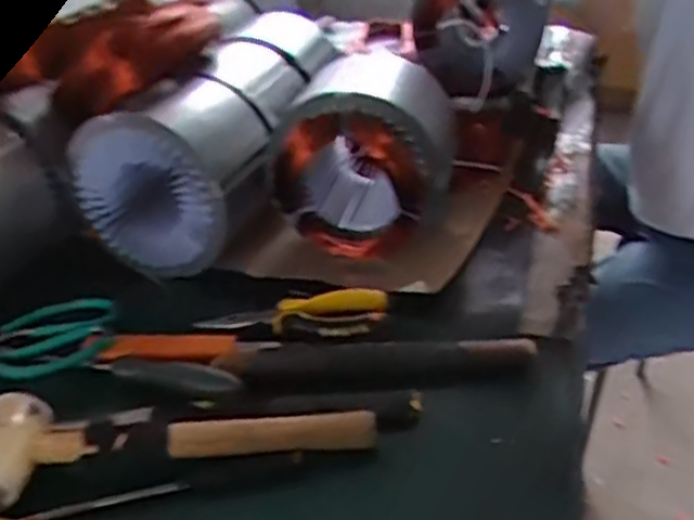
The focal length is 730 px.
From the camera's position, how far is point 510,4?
0.856 m

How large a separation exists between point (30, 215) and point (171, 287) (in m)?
0.143

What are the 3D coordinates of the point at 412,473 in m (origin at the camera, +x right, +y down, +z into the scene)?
(0.043, 0.141, 0.476)

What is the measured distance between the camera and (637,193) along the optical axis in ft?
4.451

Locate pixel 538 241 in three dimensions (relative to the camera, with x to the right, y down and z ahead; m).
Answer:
(0.186, -0.018, 0.706)

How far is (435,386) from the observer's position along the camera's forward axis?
20.65 inches

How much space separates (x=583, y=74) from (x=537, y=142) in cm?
25.8

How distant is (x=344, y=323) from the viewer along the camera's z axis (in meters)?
0.562

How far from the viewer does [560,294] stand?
63.4cm

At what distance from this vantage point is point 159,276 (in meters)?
0.685

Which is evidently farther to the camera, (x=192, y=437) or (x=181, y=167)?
(x=181, y=167)

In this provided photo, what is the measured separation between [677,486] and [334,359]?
1.246m

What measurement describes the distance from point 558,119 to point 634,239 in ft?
1.512

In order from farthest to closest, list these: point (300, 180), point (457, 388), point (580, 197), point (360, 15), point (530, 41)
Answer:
point (360, 15), point (530, 41), point (580, 197), point (300, 180), point (457, 388)

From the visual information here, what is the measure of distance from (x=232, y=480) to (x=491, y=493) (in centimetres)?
17.5

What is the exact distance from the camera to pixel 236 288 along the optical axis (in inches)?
26.21

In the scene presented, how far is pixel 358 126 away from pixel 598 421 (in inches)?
53.01

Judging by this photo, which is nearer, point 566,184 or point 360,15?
point 566,184

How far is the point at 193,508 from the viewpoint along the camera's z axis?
0.453 m

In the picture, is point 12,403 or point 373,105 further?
point 373,105

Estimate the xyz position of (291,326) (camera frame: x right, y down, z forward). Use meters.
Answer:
(-0.044, 0.052, 0.569)

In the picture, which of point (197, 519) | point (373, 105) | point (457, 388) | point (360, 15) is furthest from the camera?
point (360, 15)

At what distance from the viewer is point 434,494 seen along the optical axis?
1.567ft
